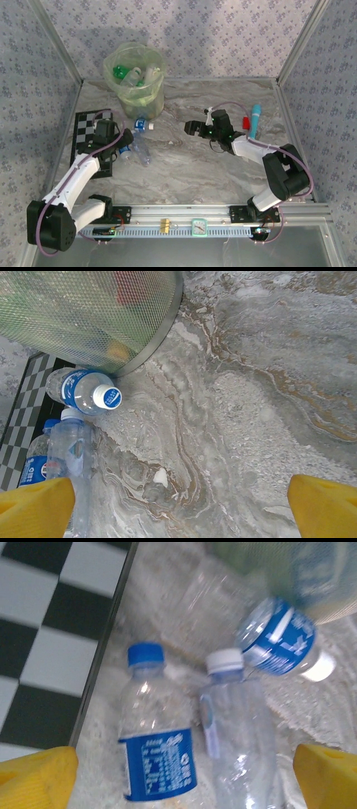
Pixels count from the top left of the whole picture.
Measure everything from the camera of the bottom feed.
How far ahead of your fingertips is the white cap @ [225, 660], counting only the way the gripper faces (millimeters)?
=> 103 millimeters.
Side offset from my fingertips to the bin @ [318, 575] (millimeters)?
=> 104 millimeters right.
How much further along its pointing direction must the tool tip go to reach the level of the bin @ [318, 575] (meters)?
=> 0.119 meters.
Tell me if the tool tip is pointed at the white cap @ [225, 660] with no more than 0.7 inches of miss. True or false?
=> False.
